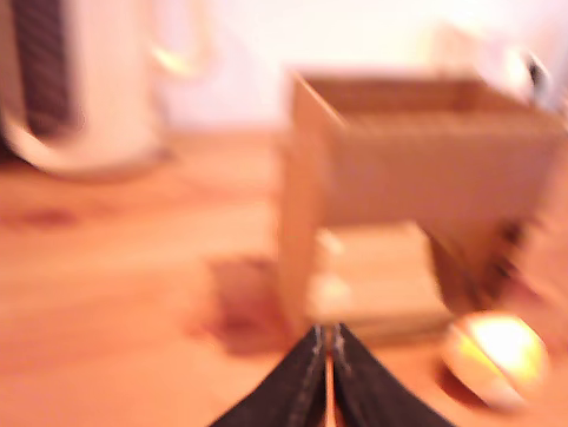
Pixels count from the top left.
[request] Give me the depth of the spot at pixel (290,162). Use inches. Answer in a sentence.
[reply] The spot at pixel (290,162) lies at roughly 14.5 in from the camera.
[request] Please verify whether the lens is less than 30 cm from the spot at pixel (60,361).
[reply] No
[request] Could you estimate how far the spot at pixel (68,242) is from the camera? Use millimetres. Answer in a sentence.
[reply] Seen from the camera, the spot at pixel (68,242) lies at a depth of 483 mm.
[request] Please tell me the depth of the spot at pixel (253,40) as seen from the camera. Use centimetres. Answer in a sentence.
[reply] The z-distance from the camera to the spot at pixel (253,40) is 70.4 cm.
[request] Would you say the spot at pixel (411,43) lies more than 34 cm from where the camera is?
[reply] Yes
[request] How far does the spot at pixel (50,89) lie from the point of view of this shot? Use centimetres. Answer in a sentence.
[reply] The z-distance from the camera to the spot at pixel (50,89) is 52.5 cm.
